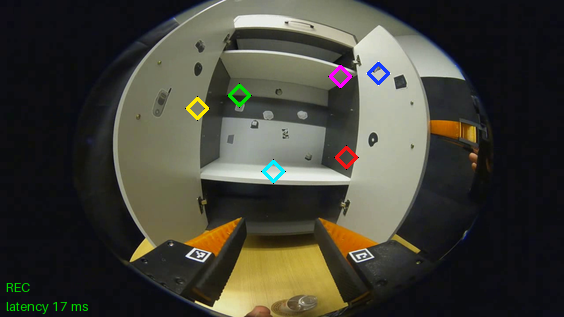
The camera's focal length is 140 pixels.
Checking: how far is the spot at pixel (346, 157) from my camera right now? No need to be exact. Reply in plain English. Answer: Measured from the camera, the spot at pixel (346, 157) is 45 cm away.
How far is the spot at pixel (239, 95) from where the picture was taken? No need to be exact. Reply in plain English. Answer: In this image, the depth of the spot at pixel (239, 95) is roughly 54 cm.
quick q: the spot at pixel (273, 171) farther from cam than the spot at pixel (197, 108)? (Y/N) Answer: Y.
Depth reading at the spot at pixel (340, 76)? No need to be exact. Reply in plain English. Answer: In this image, the depth of the spot at pixel (340, 76) is roughly 41 cm.
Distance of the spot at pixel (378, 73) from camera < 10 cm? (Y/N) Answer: N.
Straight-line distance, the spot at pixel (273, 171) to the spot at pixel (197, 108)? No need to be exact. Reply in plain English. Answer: Measured in 3D, the distance from the spot at pixel (273, 171) to the spot at pixel (197, 108) is 30 cm.
